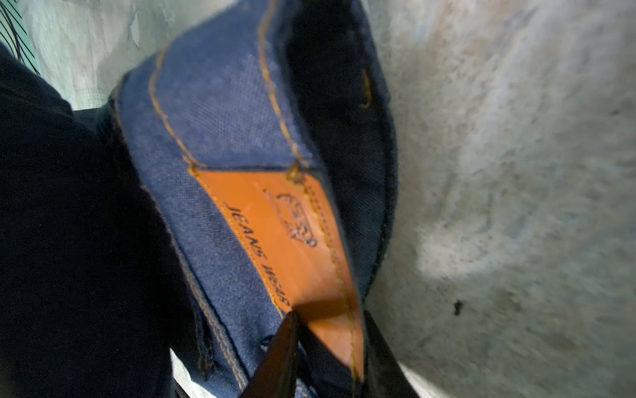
The spot at column 493, row 380 appears at a camera distance of 6.9 cm.
From the viewpoint of this photo, the spot at column 356, row 137 is 7.1 cm away.
The depth of the spot at column 409, row 44 is 6.3 cm.
Seen from the camera, the spot at column 435, row 200 lies at a depth of 6.8 cm.
Relative to the camera, the spot at column 407, row 320 sits at a depth of 8.2 cm.
